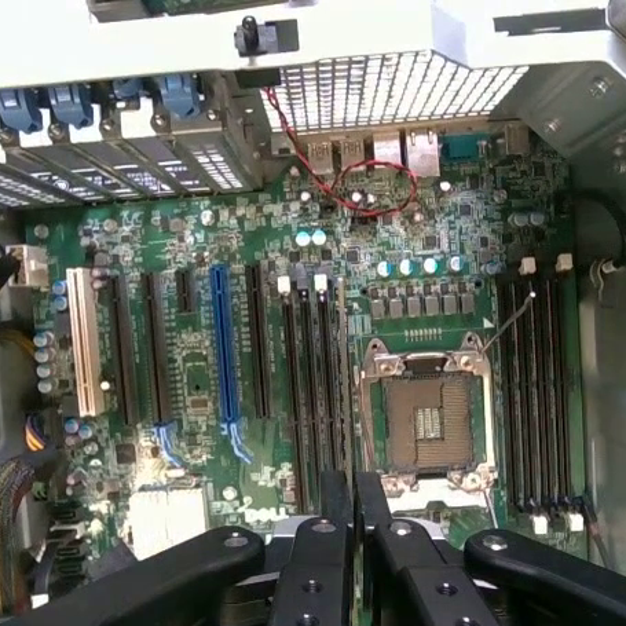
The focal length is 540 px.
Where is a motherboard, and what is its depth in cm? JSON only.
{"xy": [240, 344], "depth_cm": 32.4}
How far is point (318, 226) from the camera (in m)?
0.318
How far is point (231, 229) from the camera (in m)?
0.321
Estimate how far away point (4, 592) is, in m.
0.254
